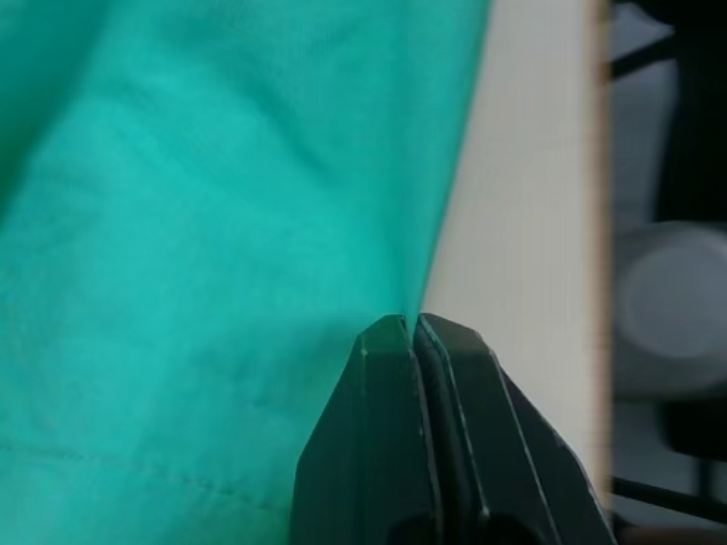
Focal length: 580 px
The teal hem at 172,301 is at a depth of 9.8 cm.
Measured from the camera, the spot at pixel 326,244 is 10.4 cm away.
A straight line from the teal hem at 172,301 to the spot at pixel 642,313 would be 26.6 cm long.
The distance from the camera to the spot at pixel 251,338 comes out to 9.6 cm.
